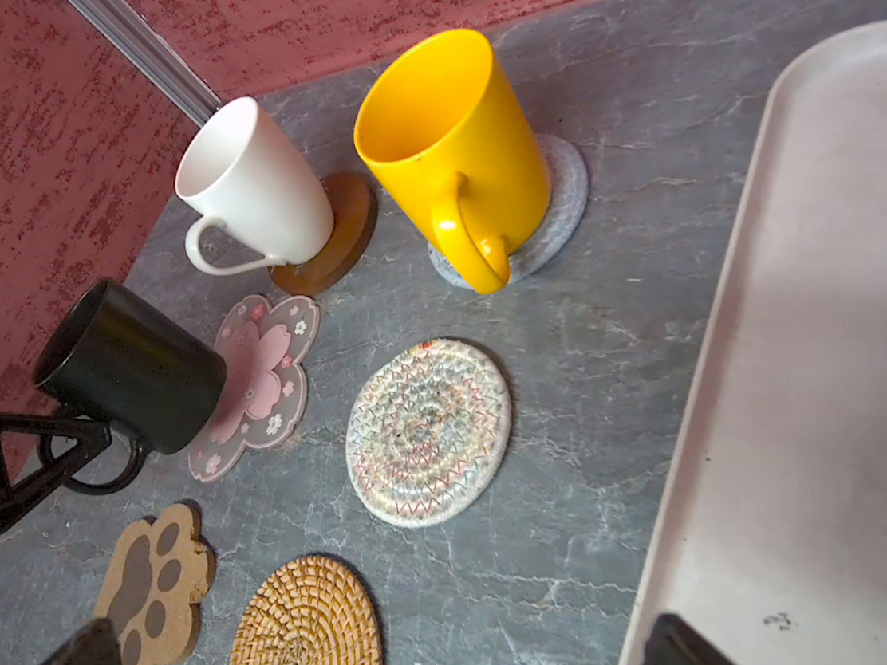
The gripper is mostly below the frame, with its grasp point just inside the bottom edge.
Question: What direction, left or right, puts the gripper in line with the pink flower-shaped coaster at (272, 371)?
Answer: Left, judging by the image.

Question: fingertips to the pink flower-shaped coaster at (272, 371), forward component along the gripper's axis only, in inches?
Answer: It's 11.9 inches.

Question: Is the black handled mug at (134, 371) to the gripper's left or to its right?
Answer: My answer: left.

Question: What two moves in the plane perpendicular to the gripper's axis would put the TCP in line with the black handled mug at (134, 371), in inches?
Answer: It's 5.8 inches to the left and 3.1 inches down.

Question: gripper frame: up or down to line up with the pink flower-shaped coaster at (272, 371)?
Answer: The gripper should go down.

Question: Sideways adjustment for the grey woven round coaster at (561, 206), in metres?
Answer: It's 0.115 metres to the right.

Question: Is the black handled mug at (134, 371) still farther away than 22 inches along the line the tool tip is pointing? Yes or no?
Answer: no

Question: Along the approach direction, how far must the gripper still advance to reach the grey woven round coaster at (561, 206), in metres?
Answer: About 0.255 metres, forward only.

